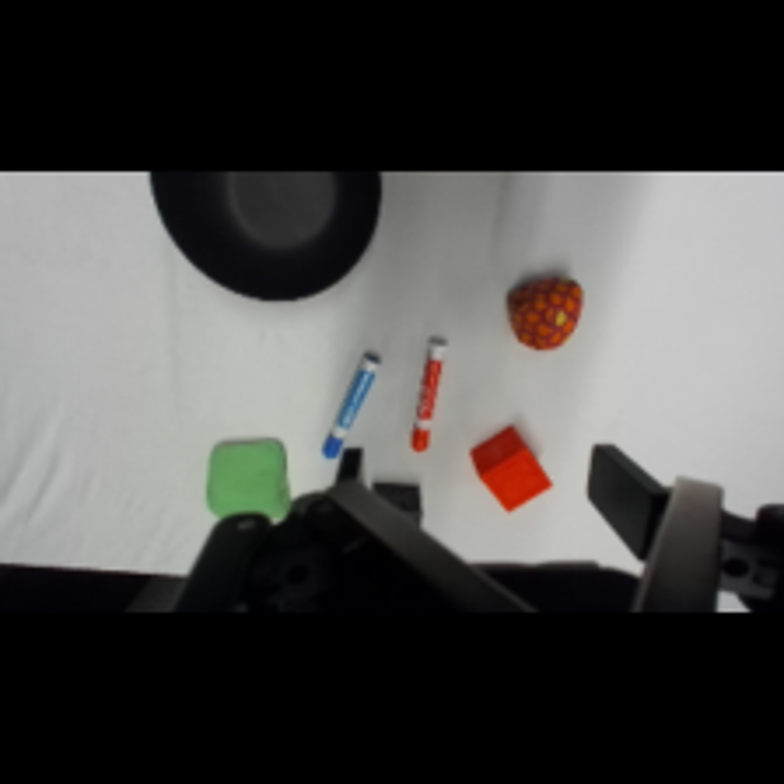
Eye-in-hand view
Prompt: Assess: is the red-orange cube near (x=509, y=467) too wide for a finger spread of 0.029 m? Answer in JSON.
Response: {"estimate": true}

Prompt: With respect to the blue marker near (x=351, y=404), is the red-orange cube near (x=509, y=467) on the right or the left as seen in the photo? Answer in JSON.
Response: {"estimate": "right"}

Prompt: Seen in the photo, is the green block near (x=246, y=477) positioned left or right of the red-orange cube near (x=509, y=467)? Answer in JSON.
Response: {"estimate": "left"}

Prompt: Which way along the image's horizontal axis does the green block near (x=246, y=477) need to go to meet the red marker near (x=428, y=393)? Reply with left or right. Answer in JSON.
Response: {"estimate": "right"}

